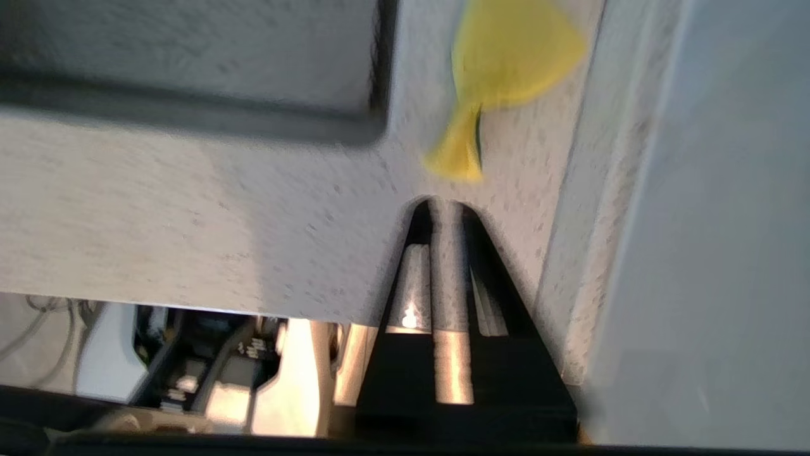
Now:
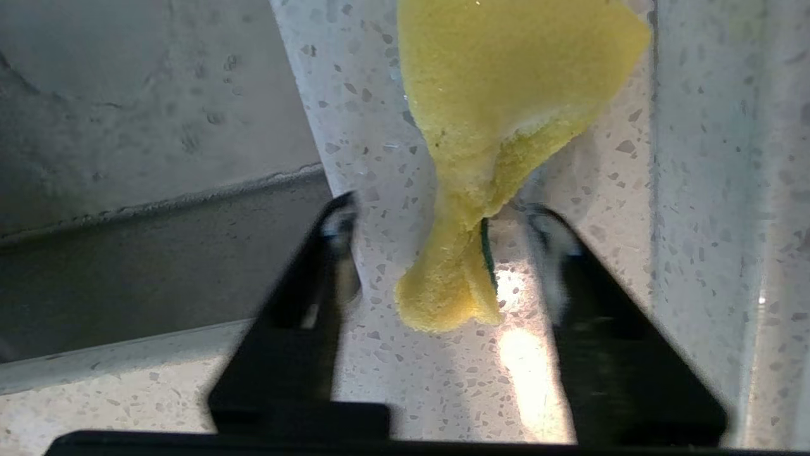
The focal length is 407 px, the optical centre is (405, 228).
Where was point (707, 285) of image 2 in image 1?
[593, 163]
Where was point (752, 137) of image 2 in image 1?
[628, 68]
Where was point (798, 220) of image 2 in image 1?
[638, 108]
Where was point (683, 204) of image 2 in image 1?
[590, 122]
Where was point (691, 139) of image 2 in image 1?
[602, 81]
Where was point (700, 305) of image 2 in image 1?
[586, 179]
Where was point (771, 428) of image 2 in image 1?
[605, 245]
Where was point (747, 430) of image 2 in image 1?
[594, 249]
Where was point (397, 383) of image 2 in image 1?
[385, 208]
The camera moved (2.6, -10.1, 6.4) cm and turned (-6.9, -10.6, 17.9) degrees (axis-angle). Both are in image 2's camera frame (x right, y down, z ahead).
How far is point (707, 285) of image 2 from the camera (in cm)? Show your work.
In image 1: (593, 163)
Lens distortion: small
Without the rotation = (593, 163) rotated by (6.9, 10.6, -17.9) degrees = (659, 26)
Disparity in y = 26 - 285 = -259 px
Pixels from centre = 26 - 228 = -202 px
Depth = (focal length * move down - pixels from centre * move ahead) / disparity = (407 * (-10.1) - (-202) * 6.4) / (-259) = (-4110.7 - (-1292.8)) / (-259) = -2817.9 / (-259) = 10.9 cm
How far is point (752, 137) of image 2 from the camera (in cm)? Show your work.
In image 1: (628, 68)
Lens distortion: small
Without the rotation = (628, 68) rotated by (6.9, 10.6, -17.9) degrees = (674, -104)
Disparity in y = -104 - 137 = -241 px
Pixels from centre = -104 - 228 = -332 px
Depth = (focal length * move down - pixels from centre * move ahead) / disparity = (407 * (-10.1) - (-332) * 6.4) / (-241) = (-4110.7 - (-2124.8)) / (-241) = -1985.9 / (-241) = 8.2 cm
